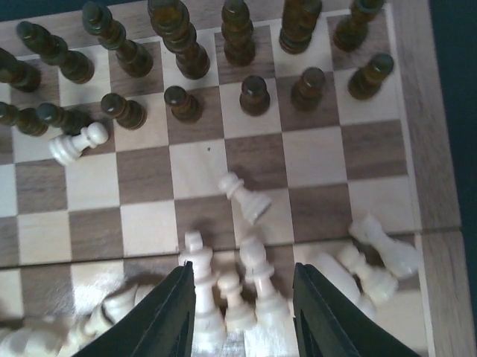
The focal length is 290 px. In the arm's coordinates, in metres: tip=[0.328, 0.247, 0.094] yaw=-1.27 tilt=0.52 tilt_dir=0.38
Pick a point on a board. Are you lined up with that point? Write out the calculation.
Board: pixel (95, 223)
Going straight down, the gripper lands at: (248, 253)
Offset right in the image: about -0.085 m
Offset up in the image: about 0.013 m
Image right, in the arm's axes = (cos(yaw), sin(yaw)) = (cos(-1.27), sin(-1.27)) = (0.296, -0.955)
Image up, in the arm's axes = (-sin(yaw), cos(yaw)) = (0.955, 0.296)
Move = offset right * image right + offset up * image up = -0.085 * (0.296, -0.955) + 0.013 * (0.955, 0.296) = (-0.013, 0.085) m
Target = tip + move = (0.328, 0.247) + (-0.013, 0.085) = (0.315, 0.332) m
Distance to move = sqrt((-0.013)^2 + 0.085^2) = 0.086 m
Lined up (within 0.02 m)? 0.086 >= 0.02, so no
